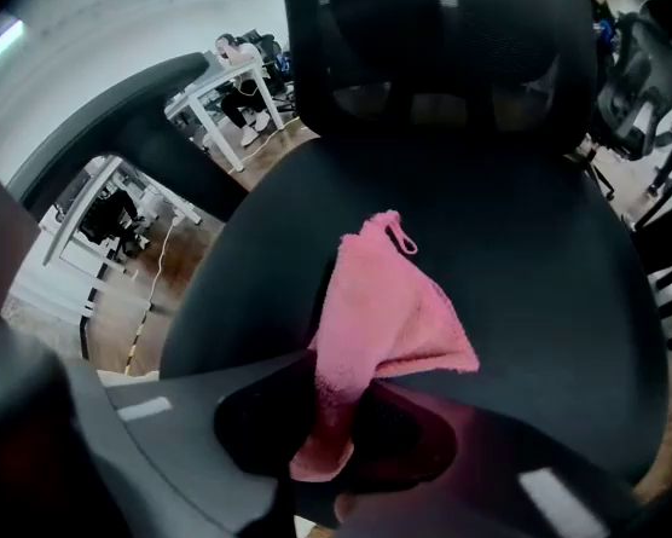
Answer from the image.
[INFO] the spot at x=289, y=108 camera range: 1658 mm
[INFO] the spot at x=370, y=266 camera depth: 95 mm
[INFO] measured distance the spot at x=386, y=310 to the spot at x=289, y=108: 2499 mm
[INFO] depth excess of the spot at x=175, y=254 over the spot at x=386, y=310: 1015 mm
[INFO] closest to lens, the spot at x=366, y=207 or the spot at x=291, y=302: the spot at x=291, y=302
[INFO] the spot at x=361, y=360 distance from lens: 83 mm
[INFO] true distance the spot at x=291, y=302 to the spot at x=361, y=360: 65 mm
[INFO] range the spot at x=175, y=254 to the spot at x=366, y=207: 1538 mm
